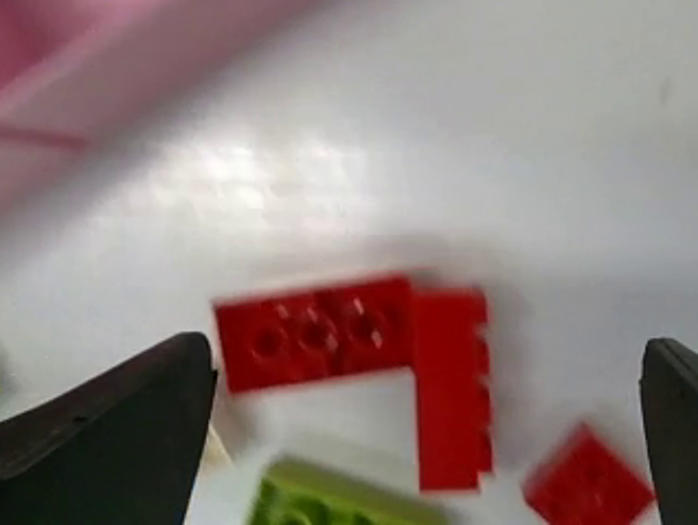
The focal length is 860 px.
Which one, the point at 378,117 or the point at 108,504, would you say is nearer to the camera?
the point at 108,504

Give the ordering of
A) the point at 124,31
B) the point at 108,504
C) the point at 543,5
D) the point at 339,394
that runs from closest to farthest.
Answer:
the point at 108,504
the point at 124,31
the point at 543,5
the point at 339,394

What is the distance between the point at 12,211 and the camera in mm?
311

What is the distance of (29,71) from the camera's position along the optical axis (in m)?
0.29

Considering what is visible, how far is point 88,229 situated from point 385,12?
0.12 meters

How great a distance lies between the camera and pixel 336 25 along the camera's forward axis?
0.950 feet

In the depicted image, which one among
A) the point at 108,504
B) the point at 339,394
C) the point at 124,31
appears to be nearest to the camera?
the point at 108,504

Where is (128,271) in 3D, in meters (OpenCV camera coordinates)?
(-0.075, 0.003, 0.307)

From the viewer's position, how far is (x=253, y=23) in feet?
0.91

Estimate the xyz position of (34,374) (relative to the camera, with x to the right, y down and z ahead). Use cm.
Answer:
(-10.8, 3.9, 31.5)

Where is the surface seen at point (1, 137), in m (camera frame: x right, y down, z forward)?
(-0.094, -0.034, 0.247)

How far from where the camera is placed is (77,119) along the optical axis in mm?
271

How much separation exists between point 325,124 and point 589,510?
154 millimetres

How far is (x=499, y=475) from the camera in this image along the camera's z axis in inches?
11.58

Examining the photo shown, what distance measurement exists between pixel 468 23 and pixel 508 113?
0.03 metres

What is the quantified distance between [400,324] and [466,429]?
3.9cm

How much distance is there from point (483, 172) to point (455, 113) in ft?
0.07

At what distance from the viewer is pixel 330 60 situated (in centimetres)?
29.1

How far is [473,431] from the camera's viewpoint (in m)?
0.26

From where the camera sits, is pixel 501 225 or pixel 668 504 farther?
pixel 501 225

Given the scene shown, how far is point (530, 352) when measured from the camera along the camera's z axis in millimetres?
289

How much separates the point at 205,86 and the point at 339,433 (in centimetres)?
12.7
